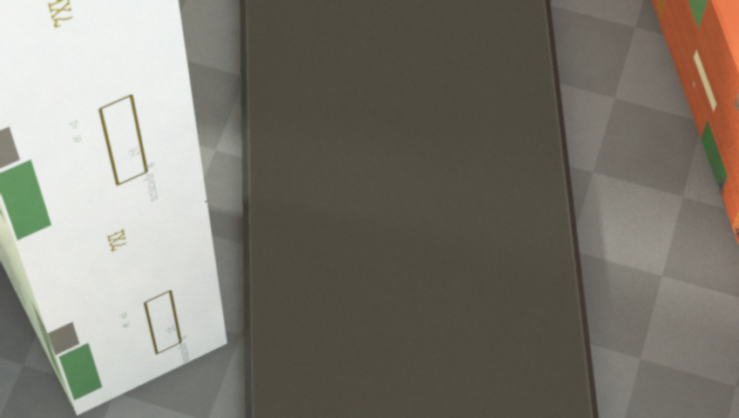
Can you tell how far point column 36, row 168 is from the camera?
Its depth is about 29.5 cm.
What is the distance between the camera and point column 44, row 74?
Roughly 27.4 cm.
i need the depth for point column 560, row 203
40.2 cm.
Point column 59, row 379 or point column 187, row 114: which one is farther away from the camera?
Farther: point column 59, row 379
